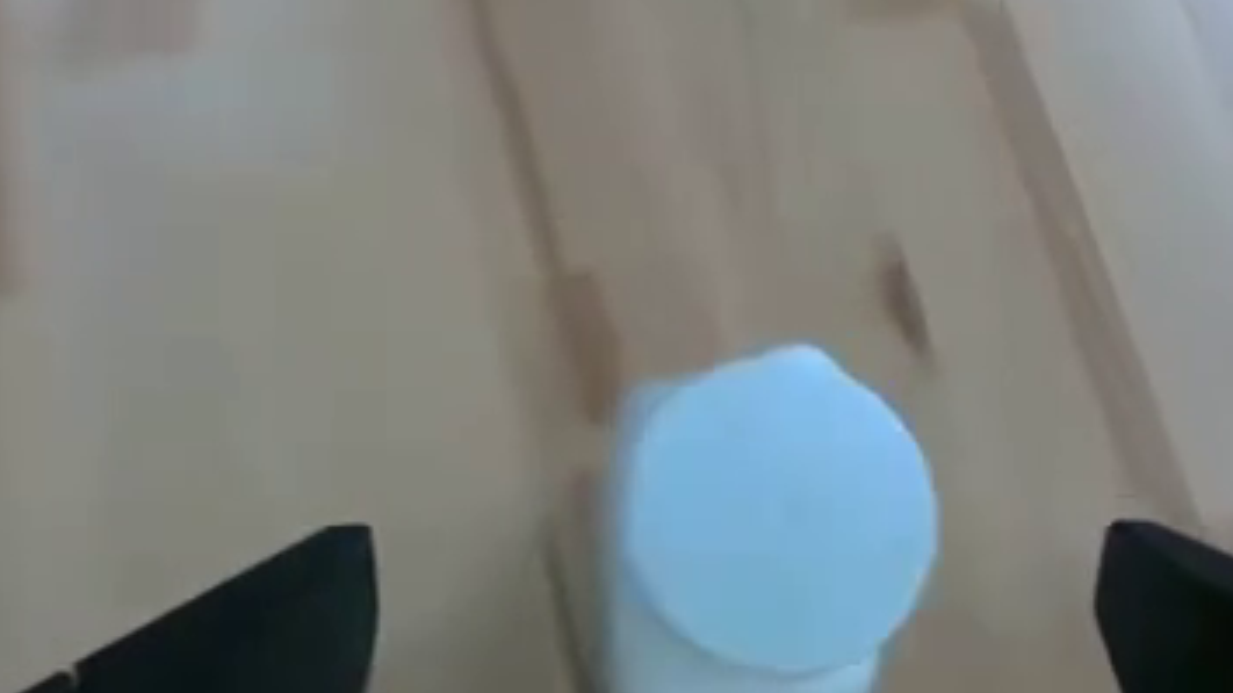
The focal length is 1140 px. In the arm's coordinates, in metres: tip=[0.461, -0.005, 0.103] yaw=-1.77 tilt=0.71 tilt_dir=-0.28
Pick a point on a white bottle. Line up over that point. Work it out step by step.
White bottle: at (771, 527)
Spot straight below the gripper: (739, 629)
Error right in the picture ≈ 0.005 m
Error up in the picture ≈ 0.012 m
Picture right, in the arm's axes = (cos(yaw), sin(yaw)) = (cos(-1.77), sin(-1.77)) = (-0.198, -0.980)
Picture up, in the arm's axes = (-sin(yaw), cos(yaw)) = (0.980, -0.198)
Move = error right × picture right + error up × picture up = 0.005 × (-0.198, -0.980) + 0.012 × (0.980, -0.198) = (0.011, -0.007) m
New position = tip + move = (0.461, -0.005) + (0.011, -0.007) = (0.472, -0.012) m
Length of the move = √(0.011² + (-0.007)²) = 0.013 m
Lined up already (within 0.02 m)? 0.013 < 0.02, so yes
